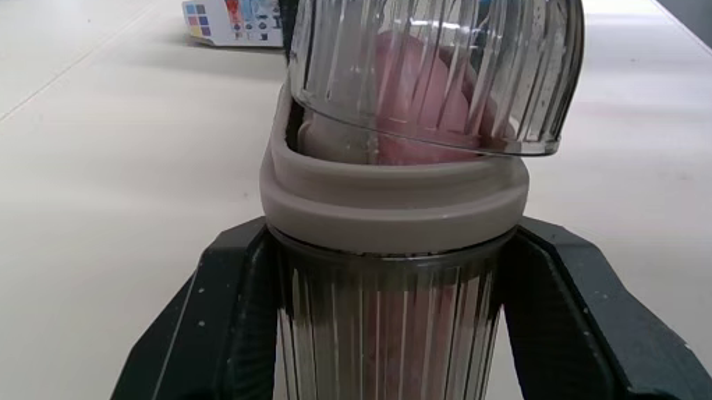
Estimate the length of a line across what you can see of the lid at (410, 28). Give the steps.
Physical span ≈ 4.2 cm
Endpoints: (298, 9), (579, 58)
Span in pixels = √((579 - 298)² + (58 - 9)²) = 285 px
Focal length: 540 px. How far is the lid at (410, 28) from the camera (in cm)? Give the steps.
Depth = focal length · physical span / span in pixels = 540 · 4.2 / 285 = 8.0 cm
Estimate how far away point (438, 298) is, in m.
0.079
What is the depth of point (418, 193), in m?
0.074
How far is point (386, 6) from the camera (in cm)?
7.3
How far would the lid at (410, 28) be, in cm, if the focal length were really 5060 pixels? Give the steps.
Depth = focal length · physical span / span in pixels = 5060 · 4.2 / 285 = 74.6 cm
